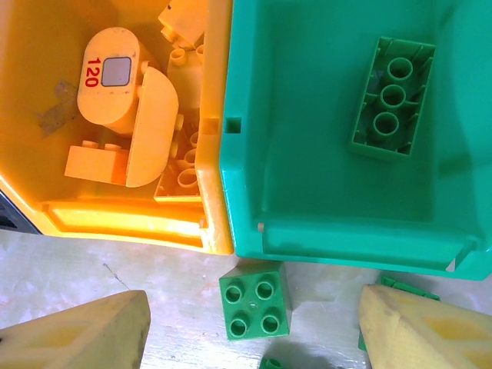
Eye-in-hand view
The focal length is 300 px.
Suppose the orange bin @ (138, 219) gets flicked horizontally so it leaves the picture as soon as possible. Does it go left or right? -> left
If an object at the centre and the orange bin @ (138, 219) were listed from left to right, would the orange bin @ (138, 219) be listed after or before the centre object? -> before
